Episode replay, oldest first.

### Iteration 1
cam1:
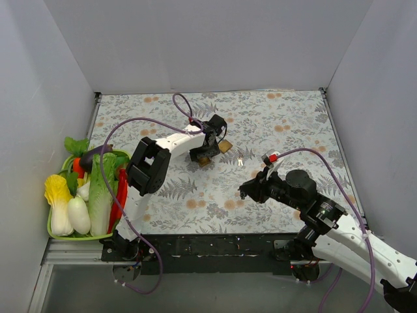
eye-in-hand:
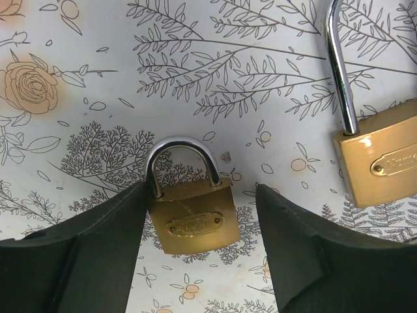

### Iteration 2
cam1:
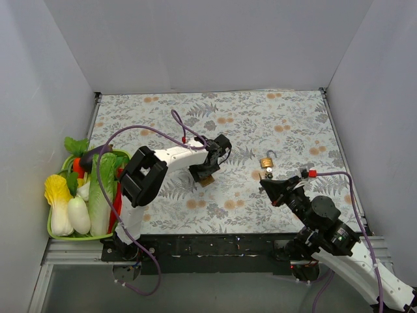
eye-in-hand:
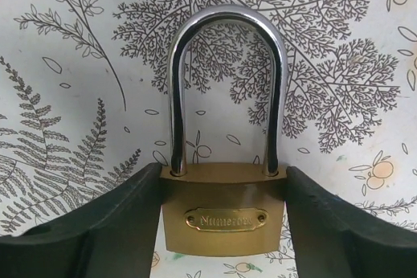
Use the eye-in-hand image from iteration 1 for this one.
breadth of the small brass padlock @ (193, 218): 0.043 meters
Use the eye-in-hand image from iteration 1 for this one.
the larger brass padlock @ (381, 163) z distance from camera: 0.126 meters
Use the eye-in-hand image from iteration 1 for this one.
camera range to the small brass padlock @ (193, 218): 0.141 meters
